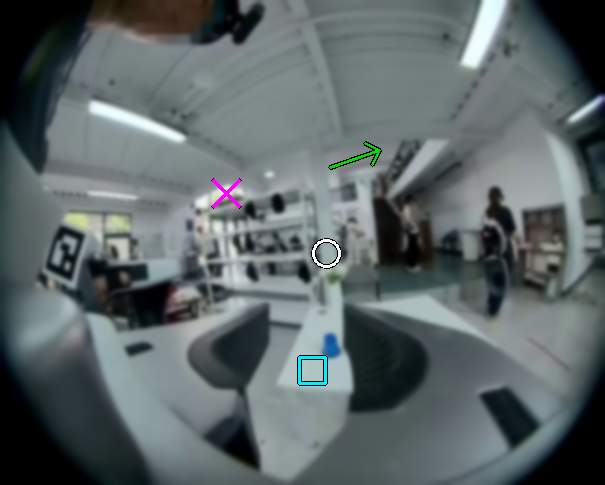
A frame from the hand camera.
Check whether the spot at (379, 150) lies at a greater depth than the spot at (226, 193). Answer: No
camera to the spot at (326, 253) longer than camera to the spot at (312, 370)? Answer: Yes
